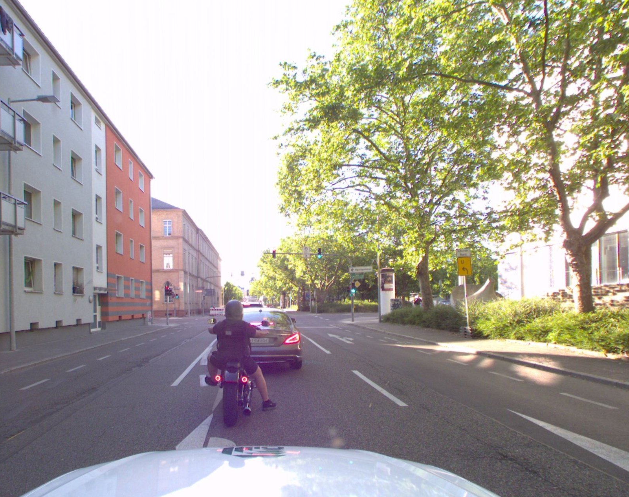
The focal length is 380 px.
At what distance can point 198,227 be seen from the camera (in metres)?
58.1

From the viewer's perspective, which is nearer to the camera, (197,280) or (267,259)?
(197,280)

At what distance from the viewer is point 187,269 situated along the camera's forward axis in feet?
163

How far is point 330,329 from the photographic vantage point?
22.1m

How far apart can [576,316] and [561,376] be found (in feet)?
14.3

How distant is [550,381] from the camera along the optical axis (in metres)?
7.95

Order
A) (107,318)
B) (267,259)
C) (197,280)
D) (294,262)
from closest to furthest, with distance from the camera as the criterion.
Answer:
(107,318) < (197,280) < (294,262) < (267,259)

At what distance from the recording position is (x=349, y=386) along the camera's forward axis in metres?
6.90

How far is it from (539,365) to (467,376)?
271 centimetres

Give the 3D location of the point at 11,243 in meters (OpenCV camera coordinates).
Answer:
(-10.48, -0.28, 11.72)

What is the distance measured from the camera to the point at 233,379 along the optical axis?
4397 millimetres

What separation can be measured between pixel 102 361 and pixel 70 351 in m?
3.01

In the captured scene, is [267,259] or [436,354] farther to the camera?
[267,259]

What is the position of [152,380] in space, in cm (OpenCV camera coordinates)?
(-331, 263, 707)

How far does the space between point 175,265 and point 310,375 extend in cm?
4254

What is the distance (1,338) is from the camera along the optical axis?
11.1 meters

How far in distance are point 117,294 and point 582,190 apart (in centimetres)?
2283

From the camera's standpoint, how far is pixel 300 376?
7727 mm

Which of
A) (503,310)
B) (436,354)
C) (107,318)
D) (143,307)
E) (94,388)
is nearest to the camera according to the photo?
(94,388)

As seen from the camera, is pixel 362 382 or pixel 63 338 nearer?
pixel 362 382

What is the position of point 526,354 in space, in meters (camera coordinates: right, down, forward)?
(5.59, 2.89, 11.18)

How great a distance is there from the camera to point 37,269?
13647 millimetres

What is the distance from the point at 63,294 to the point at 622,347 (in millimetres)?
19134
